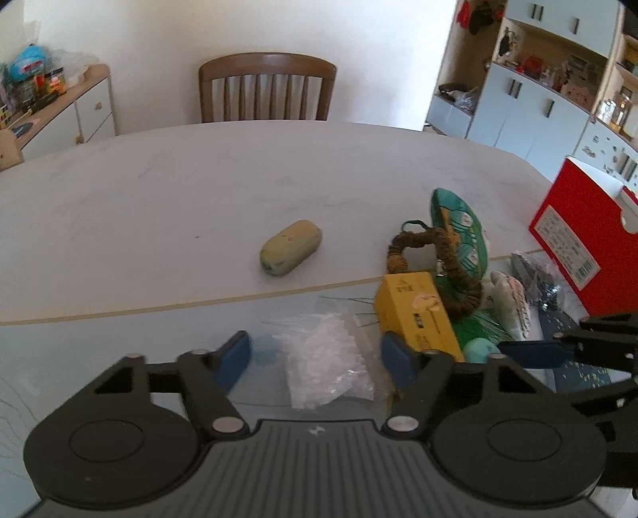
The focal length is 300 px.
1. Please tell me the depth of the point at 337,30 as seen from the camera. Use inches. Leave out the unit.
31.8
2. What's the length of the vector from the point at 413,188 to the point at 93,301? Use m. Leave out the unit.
0.332
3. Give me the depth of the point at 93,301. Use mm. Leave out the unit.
180
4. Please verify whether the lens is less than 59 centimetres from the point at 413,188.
yes
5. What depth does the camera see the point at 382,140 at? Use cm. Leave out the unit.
40.2
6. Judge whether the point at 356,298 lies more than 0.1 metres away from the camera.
yes
